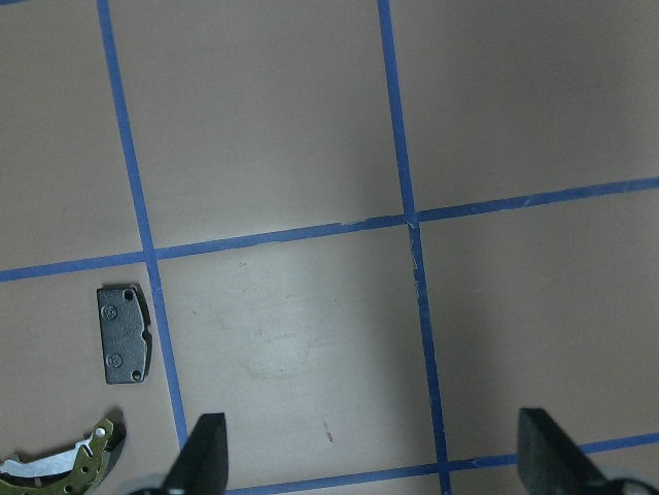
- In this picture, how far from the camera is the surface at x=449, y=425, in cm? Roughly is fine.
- 45 cm.
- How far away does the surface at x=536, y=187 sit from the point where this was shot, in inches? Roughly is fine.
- 17 in.
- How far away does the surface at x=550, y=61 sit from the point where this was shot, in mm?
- 411 mm.
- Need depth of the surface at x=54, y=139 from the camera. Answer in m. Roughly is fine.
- 0.42 m.
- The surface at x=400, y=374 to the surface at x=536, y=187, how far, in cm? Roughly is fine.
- 21 cm.
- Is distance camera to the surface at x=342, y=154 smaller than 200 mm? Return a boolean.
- False
